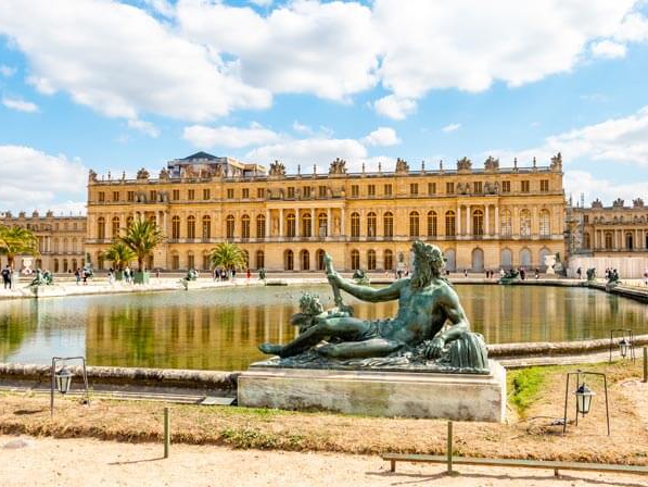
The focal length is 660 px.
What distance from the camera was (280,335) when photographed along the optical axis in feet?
49.6

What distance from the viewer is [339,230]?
7525cm

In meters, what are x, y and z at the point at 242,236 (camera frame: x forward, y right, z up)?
(78.34, -9.70, 0.84)

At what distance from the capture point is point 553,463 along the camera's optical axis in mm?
5101

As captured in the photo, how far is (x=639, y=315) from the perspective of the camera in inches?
834

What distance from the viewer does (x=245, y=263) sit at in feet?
237

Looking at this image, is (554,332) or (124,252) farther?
(124,252)

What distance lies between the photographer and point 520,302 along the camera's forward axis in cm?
2679

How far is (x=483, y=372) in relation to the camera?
6.92 metres

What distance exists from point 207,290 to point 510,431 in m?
32.8

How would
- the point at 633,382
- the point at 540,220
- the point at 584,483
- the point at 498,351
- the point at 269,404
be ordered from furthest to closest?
the point at 540,220 > the point at 498,351 > the point at 633,382 > the point at 269,404 > the point at 584,483

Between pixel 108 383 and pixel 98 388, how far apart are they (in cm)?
14

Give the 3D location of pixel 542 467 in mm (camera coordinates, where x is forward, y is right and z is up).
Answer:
(5101, 1694, -1740)

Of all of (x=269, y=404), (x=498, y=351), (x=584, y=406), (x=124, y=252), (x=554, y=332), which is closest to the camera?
(x=584, y=406)

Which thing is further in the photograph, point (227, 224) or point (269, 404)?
point (227, 224)

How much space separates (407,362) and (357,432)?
53.0 inches

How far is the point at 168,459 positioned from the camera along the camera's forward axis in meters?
5.68

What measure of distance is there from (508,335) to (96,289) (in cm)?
2462

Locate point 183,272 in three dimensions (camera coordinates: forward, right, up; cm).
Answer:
(7198, -1532, -315)

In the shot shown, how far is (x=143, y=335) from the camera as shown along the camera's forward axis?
15354 millimetres

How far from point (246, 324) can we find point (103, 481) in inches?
490

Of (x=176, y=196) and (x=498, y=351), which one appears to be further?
(x=176, y=196)

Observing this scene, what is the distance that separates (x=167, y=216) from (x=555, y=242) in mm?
44520
